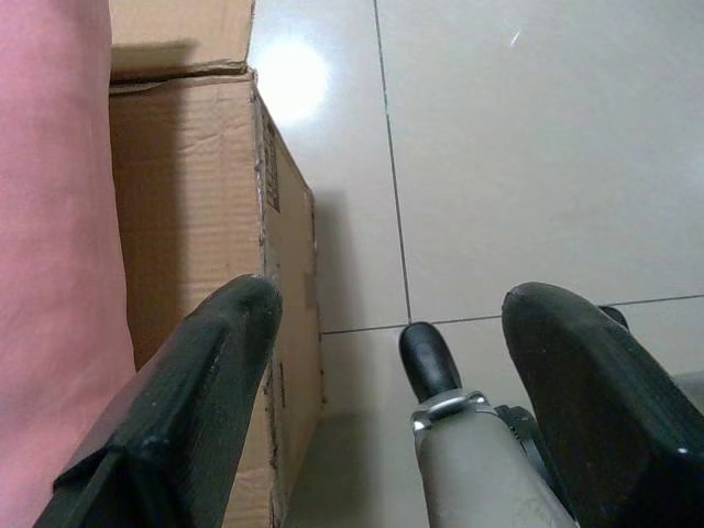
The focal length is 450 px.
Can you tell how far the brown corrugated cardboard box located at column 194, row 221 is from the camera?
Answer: 0.304 meters.
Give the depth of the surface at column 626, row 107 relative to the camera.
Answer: 0.666 meters.
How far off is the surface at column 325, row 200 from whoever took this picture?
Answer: 0.681 meters.
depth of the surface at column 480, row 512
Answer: 0.223 meters.
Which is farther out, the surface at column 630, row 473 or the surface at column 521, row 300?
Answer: The surface at column 521, row 300.
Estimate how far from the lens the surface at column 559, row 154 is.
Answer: 0.667 meters.
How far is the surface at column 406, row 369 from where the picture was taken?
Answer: 0.623 meters.
